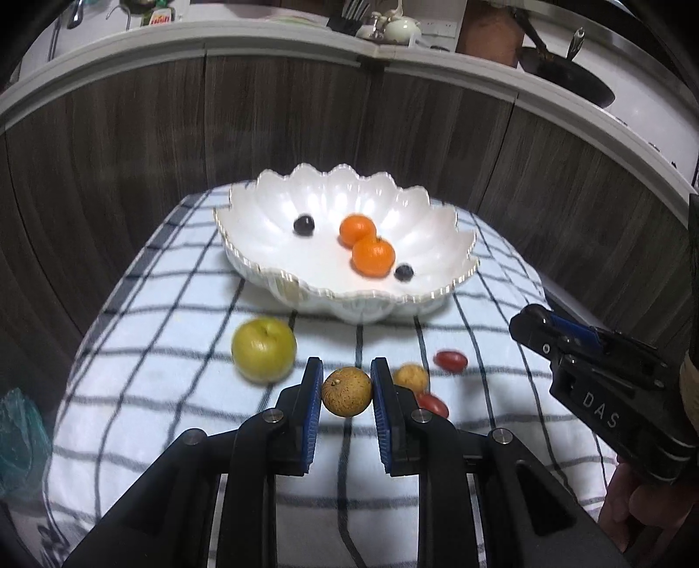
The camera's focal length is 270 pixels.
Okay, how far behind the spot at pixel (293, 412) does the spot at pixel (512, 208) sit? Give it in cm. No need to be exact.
39
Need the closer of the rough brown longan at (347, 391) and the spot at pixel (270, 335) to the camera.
rough brown longan at (347, 391)
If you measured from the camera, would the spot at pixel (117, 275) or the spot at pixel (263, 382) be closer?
spot at pixel (263, 382)
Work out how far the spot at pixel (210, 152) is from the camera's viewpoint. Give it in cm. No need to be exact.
42
